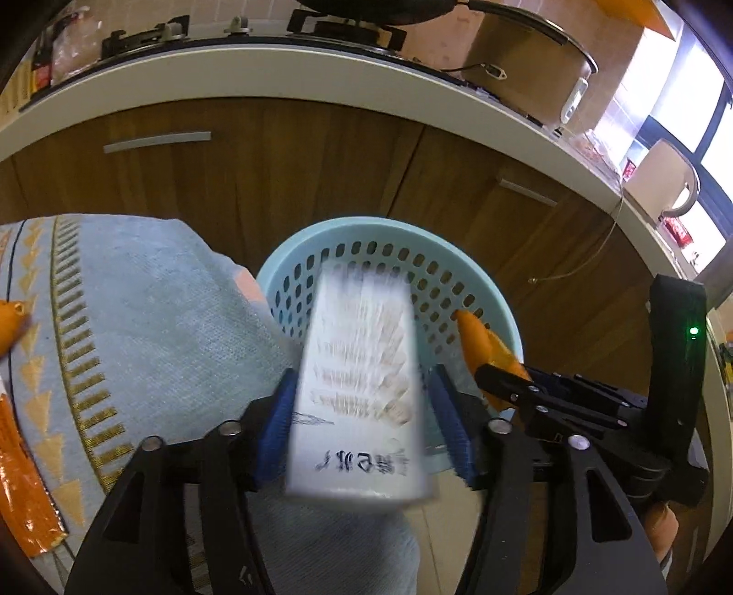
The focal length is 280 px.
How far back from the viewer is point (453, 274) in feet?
1.100

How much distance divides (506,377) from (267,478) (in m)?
0.155

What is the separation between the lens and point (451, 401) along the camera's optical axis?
8.9cm

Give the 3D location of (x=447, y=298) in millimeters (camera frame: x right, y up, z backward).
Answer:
(105, 6, -357)

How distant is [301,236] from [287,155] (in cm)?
9.8

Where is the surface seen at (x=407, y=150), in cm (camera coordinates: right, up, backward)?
(4.8, 17.8, -29.0)

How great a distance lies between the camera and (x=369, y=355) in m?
0.103

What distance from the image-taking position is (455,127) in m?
0.254

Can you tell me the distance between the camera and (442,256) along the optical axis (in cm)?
33.2

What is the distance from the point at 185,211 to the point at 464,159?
361 mm

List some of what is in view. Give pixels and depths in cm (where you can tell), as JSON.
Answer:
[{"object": "pale blue patterned cloth", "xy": [138, 329], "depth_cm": 11.9}, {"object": "orange wrapper", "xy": [19, 494]}, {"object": "white counter", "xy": [228, 68]}, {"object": "pale blue perforated basket", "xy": [498, 316], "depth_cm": 29.2}, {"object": "roll", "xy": [480, 348], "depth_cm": 19.1}]

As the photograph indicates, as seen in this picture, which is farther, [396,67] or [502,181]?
[502,181]

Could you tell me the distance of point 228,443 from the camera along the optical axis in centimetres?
6.6

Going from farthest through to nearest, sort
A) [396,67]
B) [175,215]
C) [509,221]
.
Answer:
1. [509,221]
2. [175,215]
3. [396,67]

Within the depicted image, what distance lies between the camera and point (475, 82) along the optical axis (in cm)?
40.1

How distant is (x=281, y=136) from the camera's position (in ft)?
0.817

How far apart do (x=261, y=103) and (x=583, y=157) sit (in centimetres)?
72.4

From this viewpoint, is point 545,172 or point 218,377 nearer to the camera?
point 218,377
